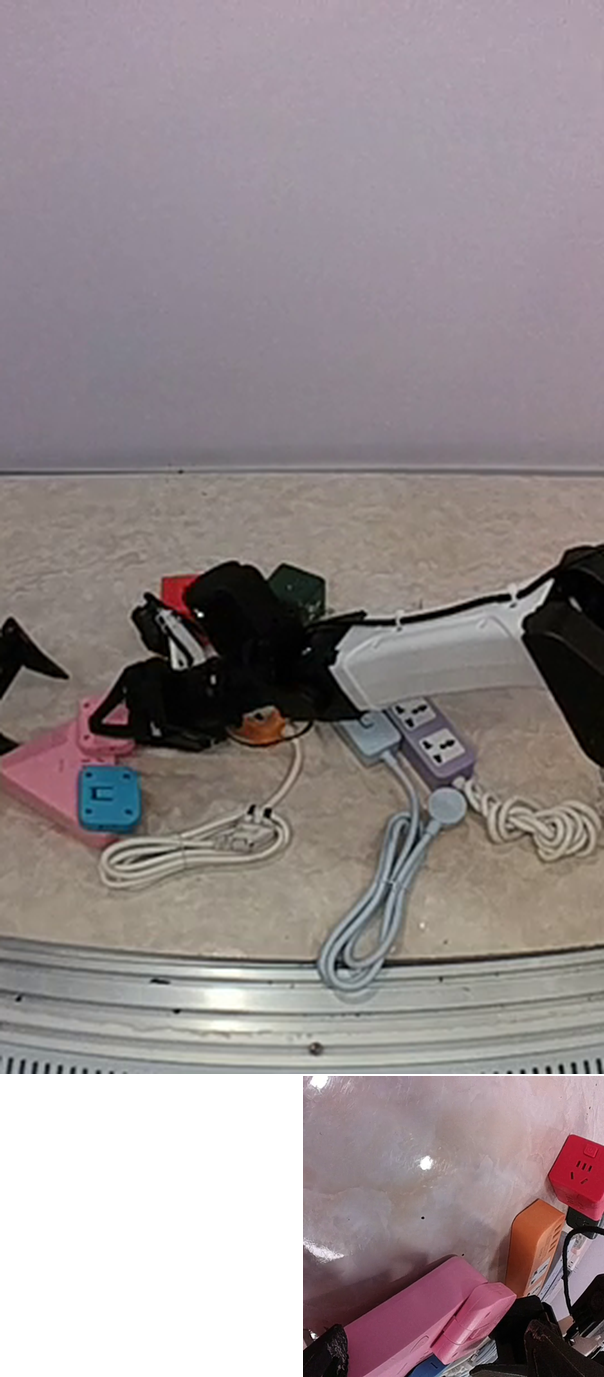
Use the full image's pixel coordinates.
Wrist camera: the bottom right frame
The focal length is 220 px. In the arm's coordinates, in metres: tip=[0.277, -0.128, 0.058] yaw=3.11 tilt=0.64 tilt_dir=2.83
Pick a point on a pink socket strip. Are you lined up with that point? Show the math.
Pink socket strip: pixel (401, 1330)
Spot straight below the gripper: (384, 1271)
Error right in the picture ≈ -0.008 m (measured parallel to the ground, though from here the point appears right of the landing spot)
Error up in the picture ≈ -0.018 m
Picture right, in the arm's axes = (cos(yaw), sin(yaw)) = (cos(3.11), sin(3.11)) = (-1.000, 0.032)
Picture up, in the arm's axes = (-sin(yaw), cos(yaw)) = (-0.032, -1.000)
Move = error right * picture right + error up * picture up = -0.008 * (-1.000, 0.032) + (-0.018) * (-0.032, -1.000) = (0.009, 0.018) m
Target = tip + move = (0.277, -0.128) + (0.009, 0.018) = (0.286, -0.110) m
Length of the move = sqrt(0.009^2 + 0.018^2) = 0.02012 m
Lined up (within 0.02 m)? 0.02012 >= 0.02, so no
